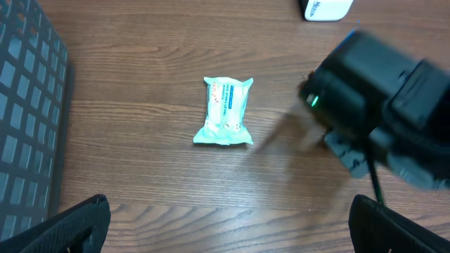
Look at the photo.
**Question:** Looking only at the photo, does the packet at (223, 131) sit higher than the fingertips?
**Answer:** Yes

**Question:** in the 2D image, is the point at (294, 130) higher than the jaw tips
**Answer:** Yes

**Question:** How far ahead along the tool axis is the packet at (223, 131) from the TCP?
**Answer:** About 0.232m

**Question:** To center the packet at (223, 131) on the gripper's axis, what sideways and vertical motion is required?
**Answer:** Left 0.003m; down 0.083m

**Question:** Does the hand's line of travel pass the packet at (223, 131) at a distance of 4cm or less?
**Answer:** No

